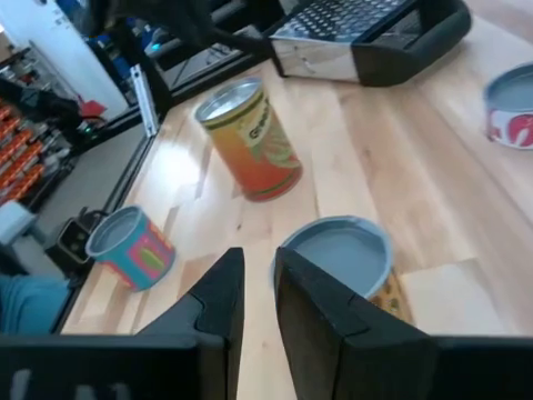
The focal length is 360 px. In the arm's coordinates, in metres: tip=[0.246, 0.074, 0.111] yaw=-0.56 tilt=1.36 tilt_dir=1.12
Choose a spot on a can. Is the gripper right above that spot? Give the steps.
Can: at (342, 255)
Going straight down, the gripper lands: below the image
Offset right in the image: about 0.020 m
Offset up in the image: about 0.067 m
Image right, in the arm's axes = (cos(yaw), sin(yaw)) = (cos(-0.56), sin(-0.56)) = (0.847, -0.531)
Image up, in the arm's axes = (-sin(yaw), cos(yaw)) = (0.531, 0.847)
Move = offset right * image right + offset up * image up = 0.020 * (0.847, -0.531) + 0.067 * (0.531, 0.847) = (0.053, 0.046) m
Target = tip + move = (0.246, 0.074) + (0.053, 0.046) = (0.299, 0.120) m
Distance to move = sqrt(0.053^2 + 0.046^2) = 0.070 m
Lined up (within 0.02 m)? 0.070 >= 0.02, so no
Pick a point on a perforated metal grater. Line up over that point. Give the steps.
Perforated metal grater: at (354, 27)
Going straight down, the gripper lands: below the image
Offset right in the image: about 0.130 m
Offset up in the image: about 0.398 m
Image right, in the arm's axes = (cos(yaw), sin(yaw)) = (cos(-0.56), sin(-0.56)) = (0.847, -0.531)
Image up, in the arm's axes = (-sin(yaw), cos(yaw)) = (0.531, 0.847)
Move = offset right * image right + offset up * image up = 0.130 * (0.847, -0.531) + 0.398 * (0.531, 0.847) = (0.321, 0.268) m
Target = tip + move = (0.246, 0.074) + (0.321, 0.268) = (0.567, 0.342) m
Distance to move = sqrt(0.321^2 + 0.268^2) = 0.418 m
Lined up before the move (within 0.02 m)? 0.418 >= 0.02, so no
